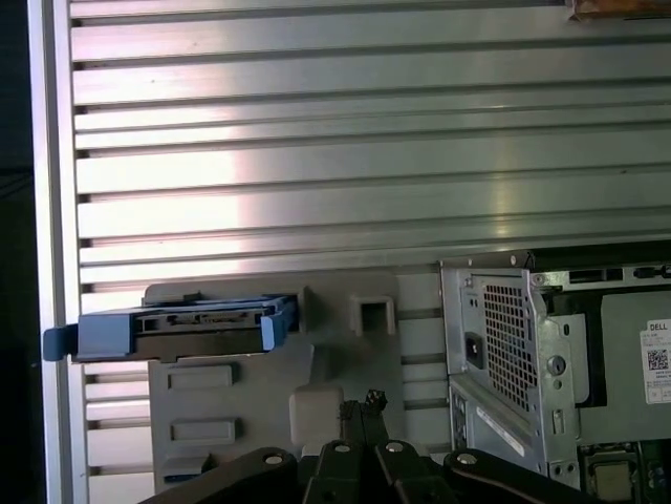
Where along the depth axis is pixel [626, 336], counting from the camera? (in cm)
about 21.0 cm
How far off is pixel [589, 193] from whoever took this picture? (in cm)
about 37.4 cm
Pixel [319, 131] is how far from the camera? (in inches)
about 14.6 in
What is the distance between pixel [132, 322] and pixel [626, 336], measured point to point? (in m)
about 0.252 m
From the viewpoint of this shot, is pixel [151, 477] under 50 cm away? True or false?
true
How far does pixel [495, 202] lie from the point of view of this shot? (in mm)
about 372 mm
